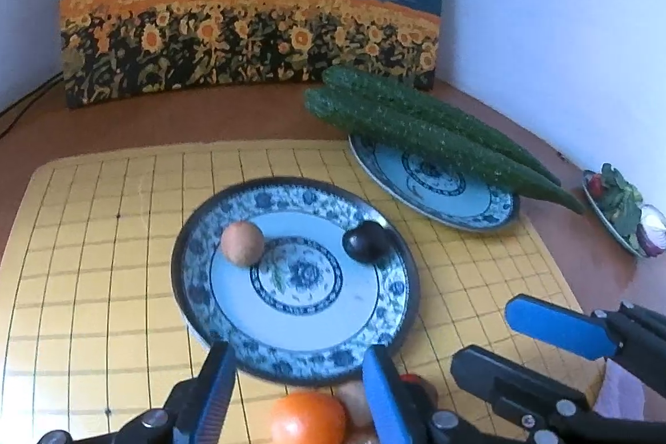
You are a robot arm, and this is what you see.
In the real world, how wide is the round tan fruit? about 2.6 centimetres
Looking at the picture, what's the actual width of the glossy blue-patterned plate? about 14.7 centimetres
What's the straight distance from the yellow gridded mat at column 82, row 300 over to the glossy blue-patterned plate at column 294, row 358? about 13.0 centimetres
